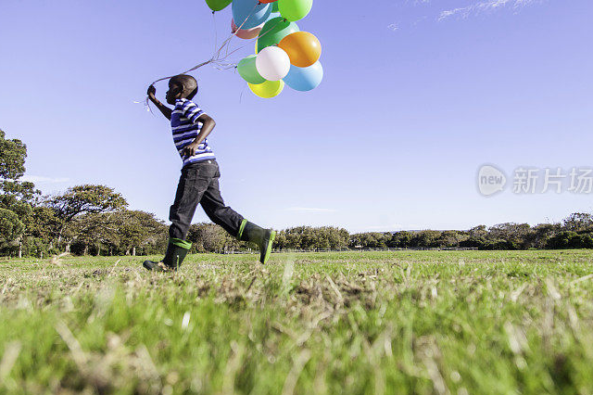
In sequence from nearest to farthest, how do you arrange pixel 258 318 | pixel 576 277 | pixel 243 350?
1. pixel 243 350
2. pixel 258 318
3. pixel 576 277

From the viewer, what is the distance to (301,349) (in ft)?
4.25

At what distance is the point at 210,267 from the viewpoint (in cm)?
533

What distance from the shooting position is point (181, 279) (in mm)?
3098

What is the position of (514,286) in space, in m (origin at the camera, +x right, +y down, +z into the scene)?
(1.43, 0.58, 2.47)

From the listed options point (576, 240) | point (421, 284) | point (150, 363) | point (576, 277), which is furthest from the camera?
point (576, 240)

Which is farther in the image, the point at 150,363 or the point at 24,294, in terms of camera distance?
the point at 24,294

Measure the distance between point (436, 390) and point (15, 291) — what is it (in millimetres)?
2969

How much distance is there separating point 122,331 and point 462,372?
3.87 feet

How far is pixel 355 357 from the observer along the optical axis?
122 cm

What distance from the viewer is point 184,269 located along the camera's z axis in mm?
4922

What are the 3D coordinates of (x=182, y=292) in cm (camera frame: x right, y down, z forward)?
(-68, 57, 236)

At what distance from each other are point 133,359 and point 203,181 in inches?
139

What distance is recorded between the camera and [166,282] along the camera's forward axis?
9.62 feet

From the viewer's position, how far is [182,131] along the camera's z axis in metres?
4.65

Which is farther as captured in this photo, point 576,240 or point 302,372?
point 576,240

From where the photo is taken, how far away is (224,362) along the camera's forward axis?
1149mm

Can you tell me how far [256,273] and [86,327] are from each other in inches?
79.2

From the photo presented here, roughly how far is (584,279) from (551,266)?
2257 millimetres

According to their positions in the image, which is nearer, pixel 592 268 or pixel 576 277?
pixel 576 277

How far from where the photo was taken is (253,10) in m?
5.75

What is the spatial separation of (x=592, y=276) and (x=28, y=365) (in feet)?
11.5

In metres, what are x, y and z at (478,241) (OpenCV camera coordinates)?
(23.01, 5.51, 47.51)
